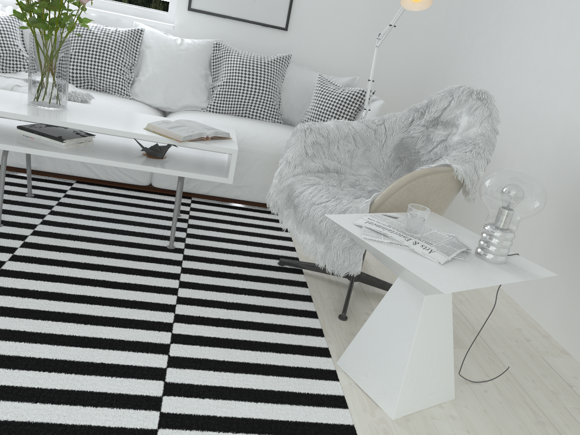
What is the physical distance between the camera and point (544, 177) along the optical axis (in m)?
2.54

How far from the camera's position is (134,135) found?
7.27 feet

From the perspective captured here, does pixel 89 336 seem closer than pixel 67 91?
Yes

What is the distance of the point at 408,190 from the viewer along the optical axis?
188 cm

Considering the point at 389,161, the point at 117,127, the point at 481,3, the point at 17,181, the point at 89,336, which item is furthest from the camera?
the point at 481,3

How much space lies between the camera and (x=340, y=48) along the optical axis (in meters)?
3.92

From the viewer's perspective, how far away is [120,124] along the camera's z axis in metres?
2.30

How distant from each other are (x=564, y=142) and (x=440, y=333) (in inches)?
52.6

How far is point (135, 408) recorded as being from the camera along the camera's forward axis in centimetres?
143

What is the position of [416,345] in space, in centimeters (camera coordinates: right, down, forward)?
(39, 39, 159)

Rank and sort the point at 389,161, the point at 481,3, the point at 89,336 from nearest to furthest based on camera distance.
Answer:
the point at 89,336, the point at 389,161, the point at 481,3

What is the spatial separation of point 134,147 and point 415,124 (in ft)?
4.41

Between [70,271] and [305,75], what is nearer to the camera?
[70,271]

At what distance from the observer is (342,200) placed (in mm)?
2018

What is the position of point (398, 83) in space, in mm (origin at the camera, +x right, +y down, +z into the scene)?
(842, -1044, 4066)

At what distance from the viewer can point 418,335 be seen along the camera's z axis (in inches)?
62.7

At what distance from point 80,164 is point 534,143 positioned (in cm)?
242

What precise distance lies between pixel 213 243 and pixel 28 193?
99 centimetres

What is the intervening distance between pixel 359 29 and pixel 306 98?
0.84m

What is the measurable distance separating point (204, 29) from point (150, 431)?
10.1 feet

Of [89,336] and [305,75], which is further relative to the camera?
[305,75]

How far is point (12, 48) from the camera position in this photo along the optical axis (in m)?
3.04

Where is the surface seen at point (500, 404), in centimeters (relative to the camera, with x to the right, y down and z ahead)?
(72, 64, 178)
